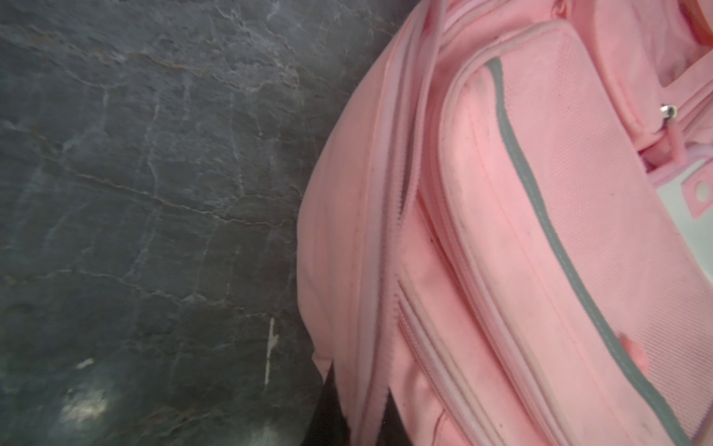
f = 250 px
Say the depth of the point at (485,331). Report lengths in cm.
Close to 9.2 cm.

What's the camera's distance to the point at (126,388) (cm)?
Roughly 8.6 cm from the viewpoint.

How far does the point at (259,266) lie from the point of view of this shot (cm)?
Roughly 10.9 cm from the viewpoint.

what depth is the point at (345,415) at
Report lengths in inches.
About 2.6 in from the camera.

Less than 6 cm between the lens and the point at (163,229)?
Nope.

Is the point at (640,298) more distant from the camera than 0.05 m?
Yep.

